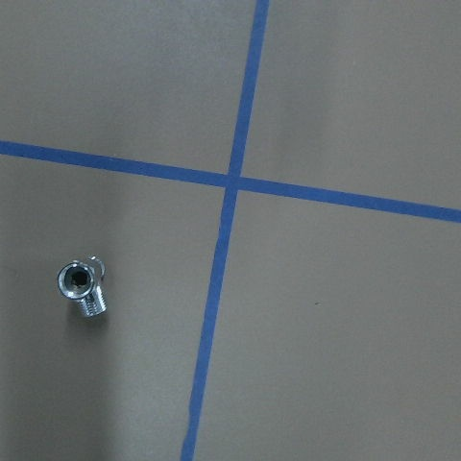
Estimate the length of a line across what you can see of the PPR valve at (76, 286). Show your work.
Physical size ≈ 2.8 cm
Endpoints: (59, 287), (101, 285)
Size in the image = √((101 - 59)² + (287 - 285)²) = 42 px
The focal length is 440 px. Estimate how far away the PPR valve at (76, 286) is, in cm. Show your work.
Distance = focal length × physical size / size in the image = 440 × 2.8 / 42 = 29.3 cm
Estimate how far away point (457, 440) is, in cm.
35.9
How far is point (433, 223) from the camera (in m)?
0.350
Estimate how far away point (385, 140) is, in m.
0.345
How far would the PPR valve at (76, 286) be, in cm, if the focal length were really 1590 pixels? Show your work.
Distance = focal length × physical size / size in the image = 1590 × 2.8 / 42 = 106.0 cm
